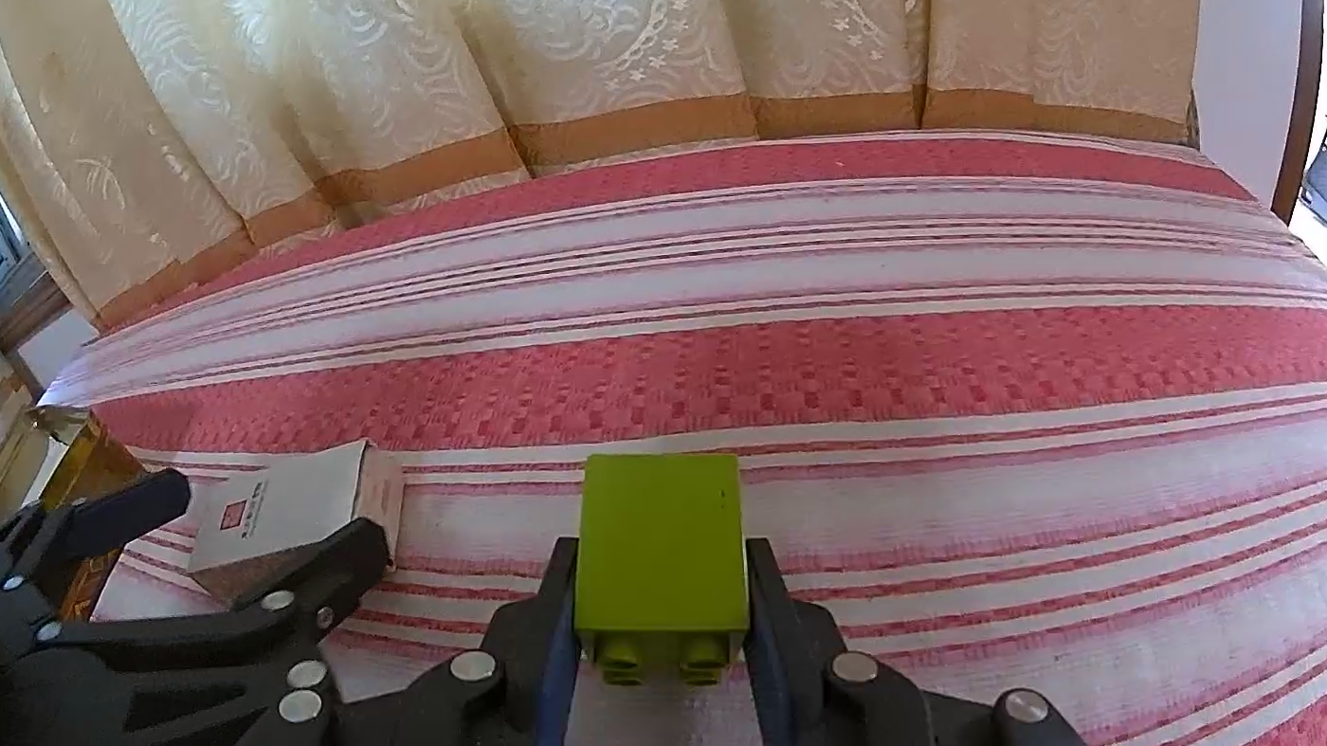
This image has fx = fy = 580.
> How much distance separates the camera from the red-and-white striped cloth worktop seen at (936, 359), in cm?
18.1 centimeters
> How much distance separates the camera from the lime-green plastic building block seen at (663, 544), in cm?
10.5 centimeters
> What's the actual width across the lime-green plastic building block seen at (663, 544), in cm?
3.1 centimeters
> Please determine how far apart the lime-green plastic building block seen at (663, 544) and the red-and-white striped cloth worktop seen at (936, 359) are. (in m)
0.127 meters
